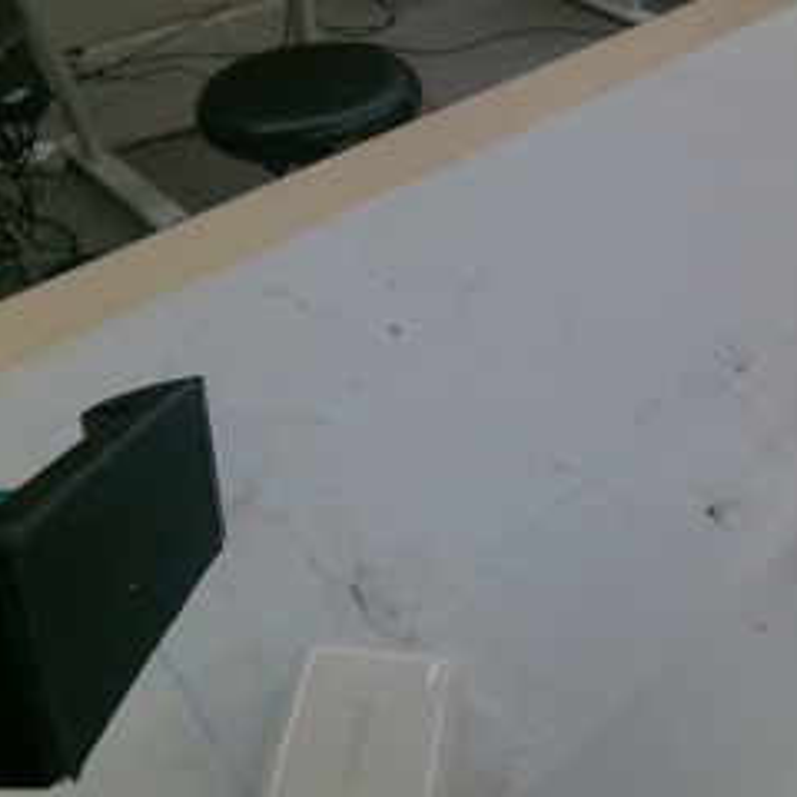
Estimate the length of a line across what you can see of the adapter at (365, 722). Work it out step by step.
Real span ~ 4.4 cm
Edge pixels: (280, 722), (453, 722)
Span in the image = 453 - 280 = 173 px
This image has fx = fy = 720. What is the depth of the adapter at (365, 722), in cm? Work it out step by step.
Depth = focal length * real span / span in the image = 720 * 4.4 / 173 = 18.3 cm
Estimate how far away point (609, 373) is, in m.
0.304
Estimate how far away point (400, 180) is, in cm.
40.5
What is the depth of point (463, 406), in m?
0.292
